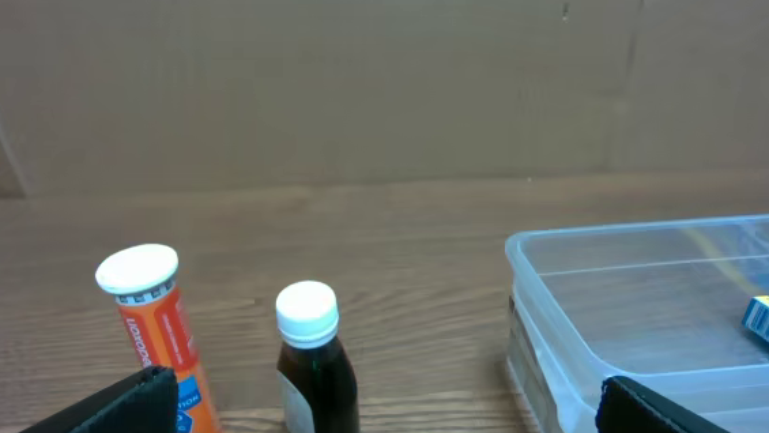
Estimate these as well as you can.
Suppose the container at (634, 292) gets nudged to the right in the picture; would it end up more centred?
A. yes
B. no
B. no
Counting pixel columns from the left edge, does the container at (634, 292) come before the middle column?
A. yes
B. no
B. no
